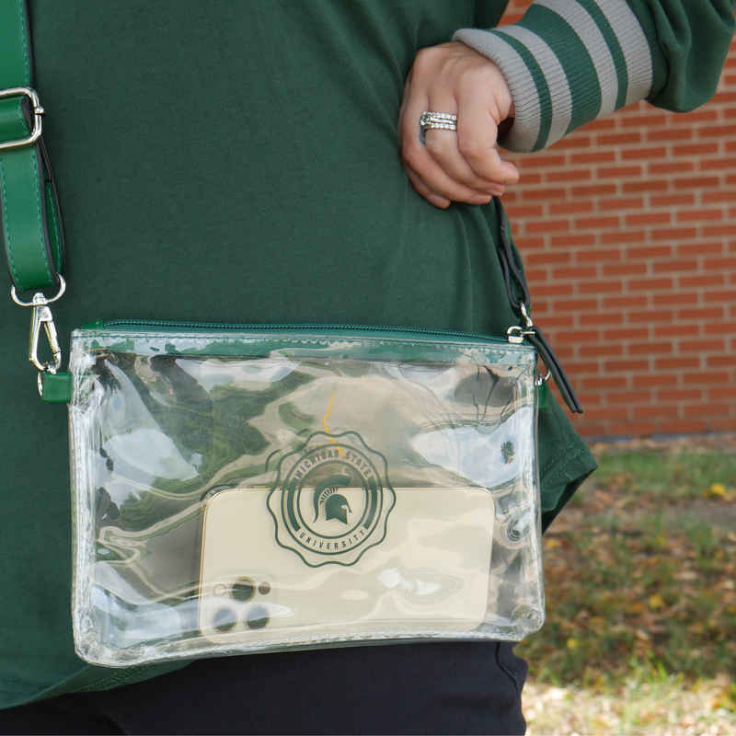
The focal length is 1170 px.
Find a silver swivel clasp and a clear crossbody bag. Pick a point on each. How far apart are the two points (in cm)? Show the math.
Silver swivel clasp: pixel (48, 327), depth ≈ 58.0 cm
Clear crossbody bag: pixel (298, 489), depth ≈ 59.6 cm
Gap in the image plane ≈ 14.8 cm
Depth gap = 59.6 − 58.0 = 1.6 cm
Total distance = √(gap in the image plane² + depth gap²) = √(14.8² + 1.6²) = 14.9 cm
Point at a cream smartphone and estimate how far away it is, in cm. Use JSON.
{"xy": [353, 587], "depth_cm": 60.2}
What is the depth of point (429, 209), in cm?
65.4
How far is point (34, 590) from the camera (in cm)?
60.0
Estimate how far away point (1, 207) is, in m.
0.589
